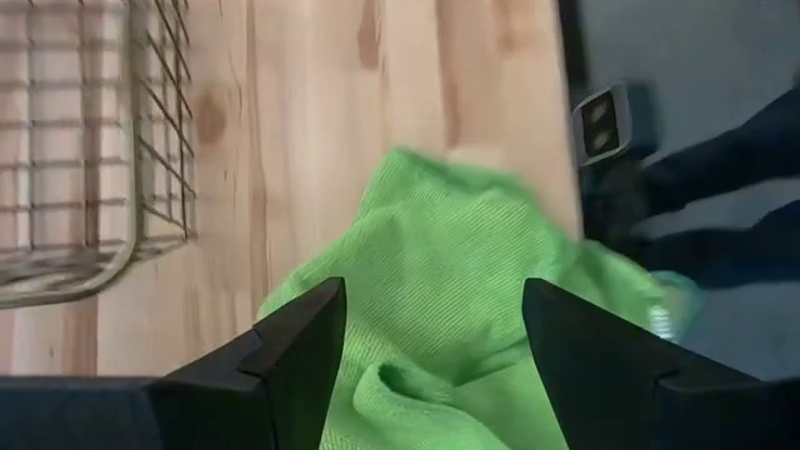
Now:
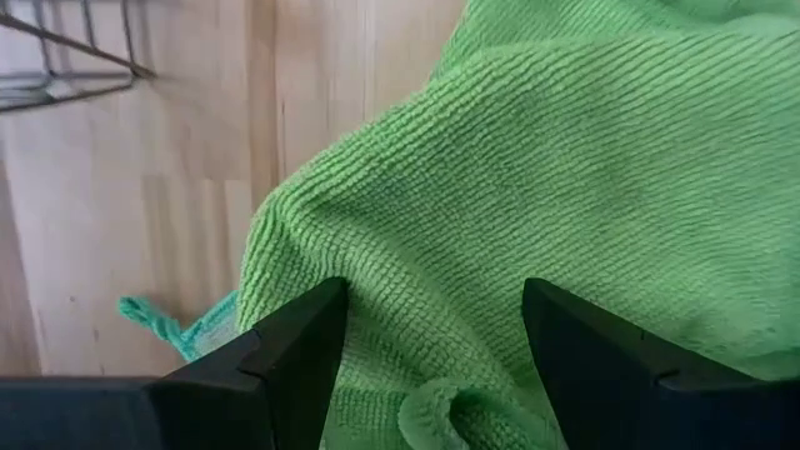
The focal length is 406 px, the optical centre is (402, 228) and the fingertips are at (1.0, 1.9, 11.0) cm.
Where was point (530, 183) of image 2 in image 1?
[401, 267]
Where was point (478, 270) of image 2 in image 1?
[384, 312]
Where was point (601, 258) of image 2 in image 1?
[440, 301]
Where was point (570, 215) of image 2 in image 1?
[423, 283]
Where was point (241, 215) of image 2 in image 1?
[244, 311]
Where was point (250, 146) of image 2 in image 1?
[251, 271]
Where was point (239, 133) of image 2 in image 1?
[244, 263]
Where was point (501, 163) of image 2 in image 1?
[388, 258]
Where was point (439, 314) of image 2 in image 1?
[368, 333]
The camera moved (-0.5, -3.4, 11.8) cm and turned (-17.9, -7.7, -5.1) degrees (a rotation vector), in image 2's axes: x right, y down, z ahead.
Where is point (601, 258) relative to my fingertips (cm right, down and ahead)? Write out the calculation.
Same point in image 1: (440, 301)
Lens distortion: small
Without the rotation = (440, 301) rotated by (17.9, 7.7, 5.1) degrees = (495, 179)
Parallax in x = 495 - 601 = -106 px
Pixels from centre = 495 - 402 = 93 px
Depth = (focal length × move right - pixels from centre × move ahead) / parallax = (406 × (-0.5) - 93 × 11.8) / (-106) = (-203 - 1097.4) / (-106) = -1300.4 / (-106) = 12.3 cm
Right of the camera = (x - centre x) × depth / focal length = (601 - 402) × 12.3 / 406 = 6.0 cm
Down from the camera = (y - centre y) × depth / focal length = (258 - 228) × 12.3 / 406 = 0.9 cm
Offset = (right, down, depth) - fingertips = (6.0, 0.9, 12.3) - (1.0, 1.9, 11.0) = (5.0, -1.0, 1.3) cm
Is that point where the fingertips would close? no
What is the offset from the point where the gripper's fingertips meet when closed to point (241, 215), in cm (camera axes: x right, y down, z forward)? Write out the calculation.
Same point in image 1: (244, 311)
Lens distortion: small
Without the rotation = (244, 311) rotated by (17.9, 7.7, 5.1) degrees = (305, 171)
Parallax in x = 305 - 241 = 64 px
Pixels from centre = 305 - 402 = -97 px
Depth = (focal length × move right - pixels from centre × move ahead) / parallax = (406 × (-0.5) - (-97) × 11.8) / 64 = (-203 - (-1144.6)) / 64 = 941.6 / 64 = 14.7 cm
Right of the camera = (x - centre x) × depth / focal length = (241 - 402) × 14.7 / 406 = -5.8 cm
Down from the camera = (y - centre y) × depth / focal length = (215 - 228) × 14.7 / 406 = -0.5 cm
Offset = (right, down, depth) - fingertips = (-5.8, -0.5, 14.7) - (1.0, 1.9, 11.0) = (-6.8, -2.4, 3.7) cm
Is that point where the fingertips would close? no
